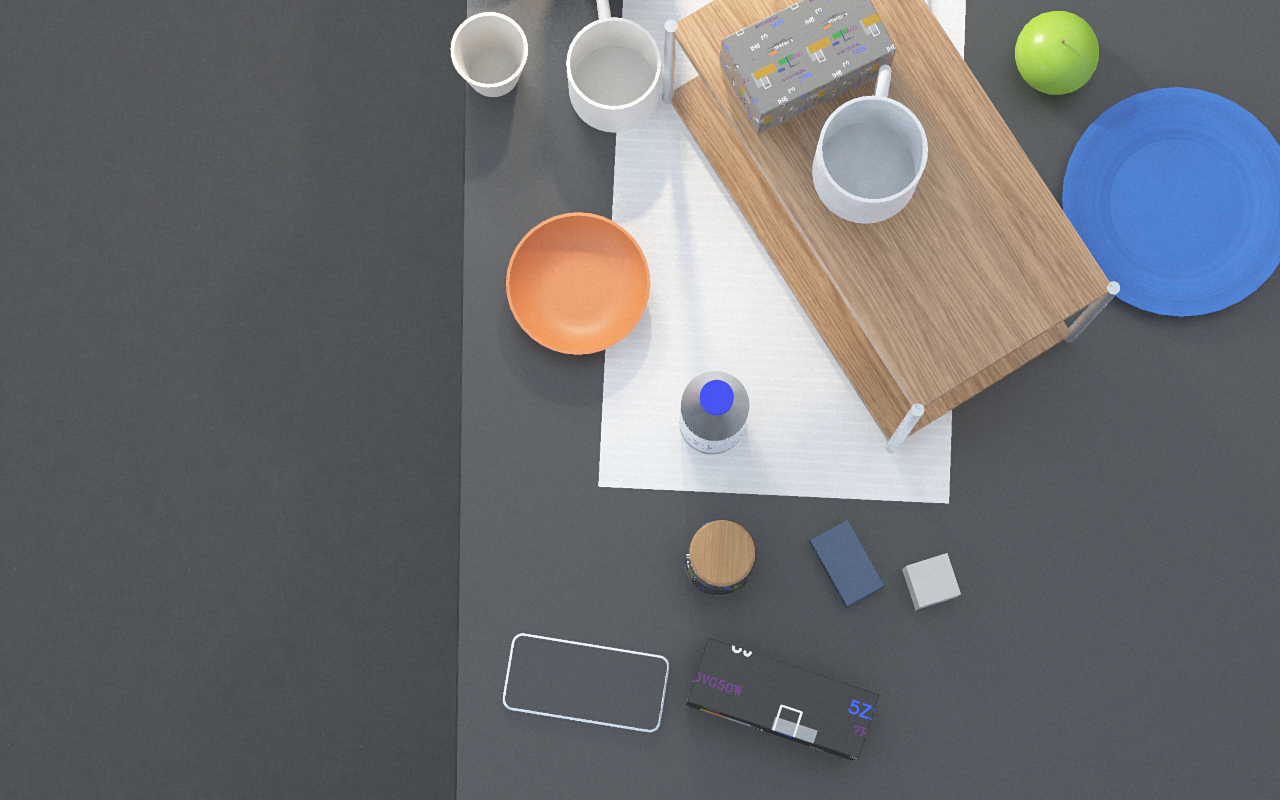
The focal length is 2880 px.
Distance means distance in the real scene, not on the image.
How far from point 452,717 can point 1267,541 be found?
3.430ft

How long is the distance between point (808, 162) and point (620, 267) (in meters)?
0.298

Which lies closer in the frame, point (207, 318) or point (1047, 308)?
point (1047, 308)

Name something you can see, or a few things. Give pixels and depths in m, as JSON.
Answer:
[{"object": "mug", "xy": [613, 73], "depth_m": 2.727}]

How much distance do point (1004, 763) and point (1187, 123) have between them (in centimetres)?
62.7

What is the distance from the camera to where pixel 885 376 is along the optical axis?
2.672 metres

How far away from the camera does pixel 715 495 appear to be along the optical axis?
2674mm

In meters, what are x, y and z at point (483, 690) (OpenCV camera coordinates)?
(-0.144, 0.268, 2.649)

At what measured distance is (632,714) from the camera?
2.637m

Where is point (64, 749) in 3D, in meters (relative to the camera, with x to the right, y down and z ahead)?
(-0.660, 0.401, 3.297)

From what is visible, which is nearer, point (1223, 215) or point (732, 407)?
point (732, 407)

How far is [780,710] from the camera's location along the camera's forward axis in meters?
2.558

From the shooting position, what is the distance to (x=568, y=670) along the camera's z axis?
264.3cm

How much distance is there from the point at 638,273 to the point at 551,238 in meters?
0.089

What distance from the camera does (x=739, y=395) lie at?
2.554 m

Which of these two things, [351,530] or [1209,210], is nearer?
[1209,210]

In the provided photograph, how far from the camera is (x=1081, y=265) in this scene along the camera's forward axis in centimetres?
244.7

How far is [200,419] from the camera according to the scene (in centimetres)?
335.2
